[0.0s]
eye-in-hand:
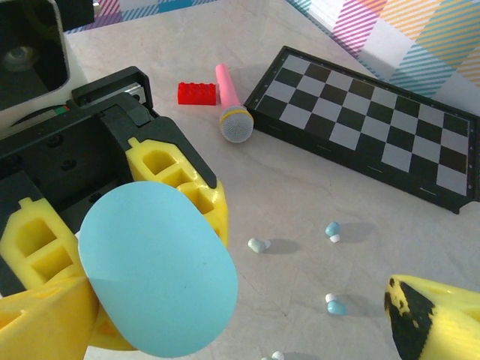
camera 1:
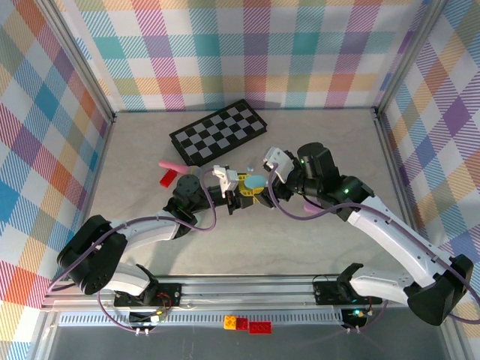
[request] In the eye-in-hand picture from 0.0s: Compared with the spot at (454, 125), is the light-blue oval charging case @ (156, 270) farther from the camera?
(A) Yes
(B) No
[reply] B
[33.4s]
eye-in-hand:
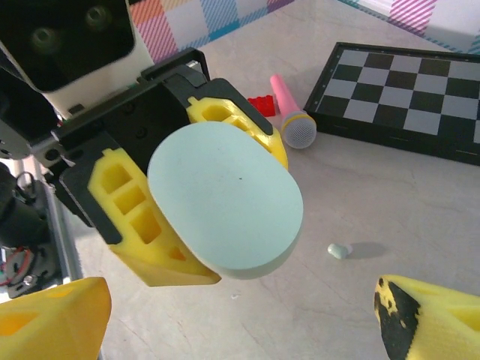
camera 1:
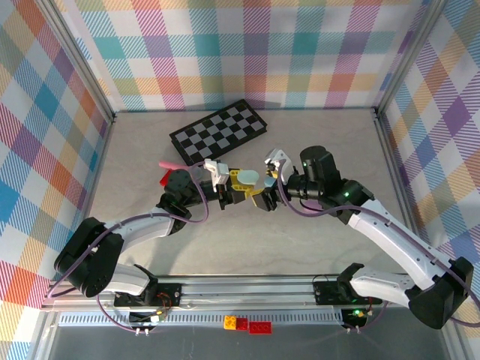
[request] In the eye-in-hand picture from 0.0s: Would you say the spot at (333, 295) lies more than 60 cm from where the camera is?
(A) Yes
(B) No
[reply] B
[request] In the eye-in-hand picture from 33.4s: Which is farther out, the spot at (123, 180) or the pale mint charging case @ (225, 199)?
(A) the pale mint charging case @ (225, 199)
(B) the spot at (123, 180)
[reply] B
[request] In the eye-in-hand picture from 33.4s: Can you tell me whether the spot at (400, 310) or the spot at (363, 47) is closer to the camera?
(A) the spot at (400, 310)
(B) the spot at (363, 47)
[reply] A
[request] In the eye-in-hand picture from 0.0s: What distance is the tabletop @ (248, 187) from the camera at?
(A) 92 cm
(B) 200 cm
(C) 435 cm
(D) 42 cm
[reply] D
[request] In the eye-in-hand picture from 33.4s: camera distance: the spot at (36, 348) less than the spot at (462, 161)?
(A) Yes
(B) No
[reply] A
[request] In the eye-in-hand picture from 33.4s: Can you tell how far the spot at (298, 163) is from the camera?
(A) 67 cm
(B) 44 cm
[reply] B
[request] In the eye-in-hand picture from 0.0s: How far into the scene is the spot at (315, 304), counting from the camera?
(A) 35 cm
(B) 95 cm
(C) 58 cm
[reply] A
